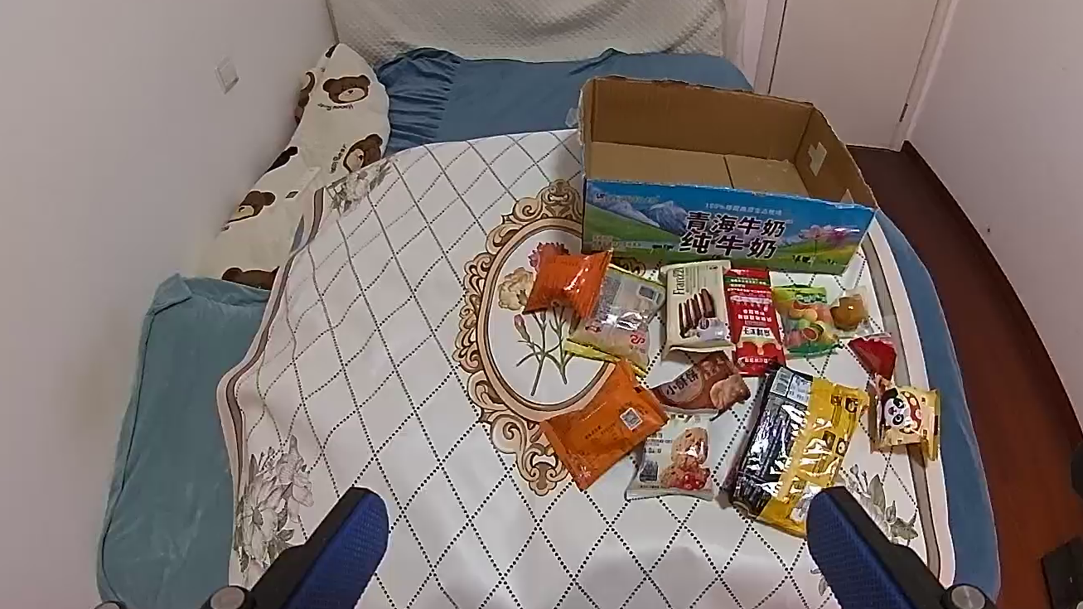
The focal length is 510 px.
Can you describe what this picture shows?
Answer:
Assorted packaged snacks lie beside an open cardboard box on a white, diamond-patterned cloth, with two dark blue gripper fingers at the bottom edge.
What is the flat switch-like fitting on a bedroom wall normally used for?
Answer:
It is normally used to turn lights on and off.
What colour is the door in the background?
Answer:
White
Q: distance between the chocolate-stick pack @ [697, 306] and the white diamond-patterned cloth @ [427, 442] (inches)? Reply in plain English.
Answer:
It comes to 9.3 inches.
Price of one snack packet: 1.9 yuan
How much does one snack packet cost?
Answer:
One snack packet costs 1.9 yuan.
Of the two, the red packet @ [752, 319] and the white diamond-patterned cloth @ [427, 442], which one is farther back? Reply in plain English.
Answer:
the red packet
